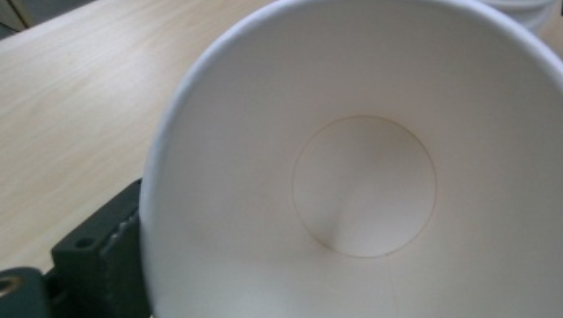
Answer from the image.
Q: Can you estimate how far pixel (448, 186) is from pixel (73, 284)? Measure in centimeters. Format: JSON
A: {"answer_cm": 9.1}
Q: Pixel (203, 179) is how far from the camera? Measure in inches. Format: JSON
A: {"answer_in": 3.2}
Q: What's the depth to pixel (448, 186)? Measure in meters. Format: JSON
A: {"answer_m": 0.096}
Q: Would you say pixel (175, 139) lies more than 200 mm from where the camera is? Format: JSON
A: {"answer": false}
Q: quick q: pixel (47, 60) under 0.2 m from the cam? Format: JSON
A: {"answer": false}
